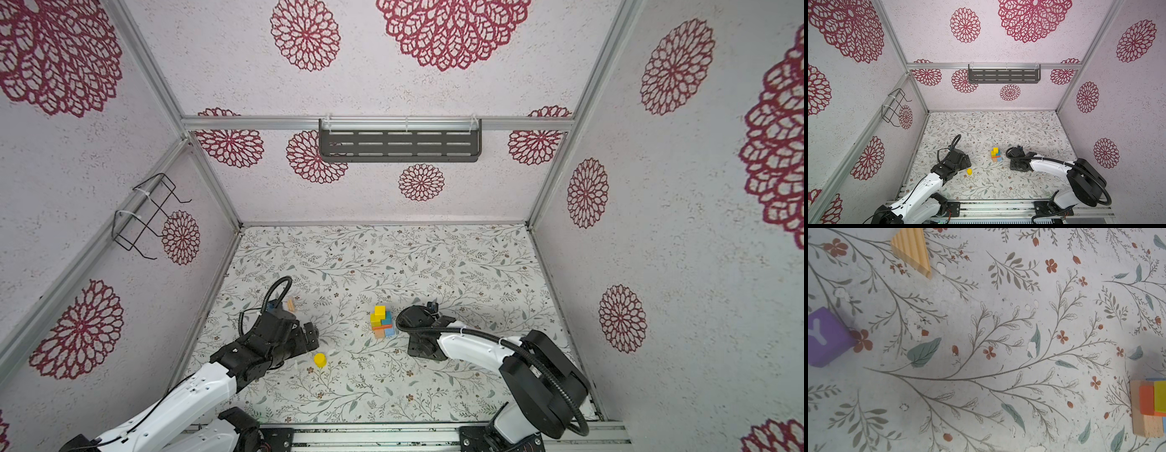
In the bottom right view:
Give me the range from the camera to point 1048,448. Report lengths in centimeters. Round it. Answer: 18 centimeters
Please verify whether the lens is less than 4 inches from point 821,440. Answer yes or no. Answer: no
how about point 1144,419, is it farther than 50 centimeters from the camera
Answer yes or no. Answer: no
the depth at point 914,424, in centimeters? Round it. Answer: 16 centimeters
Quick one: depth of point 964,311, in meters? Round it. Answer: 0.19 meters
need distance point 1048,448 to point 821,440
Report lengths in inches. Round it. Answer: 7 inches
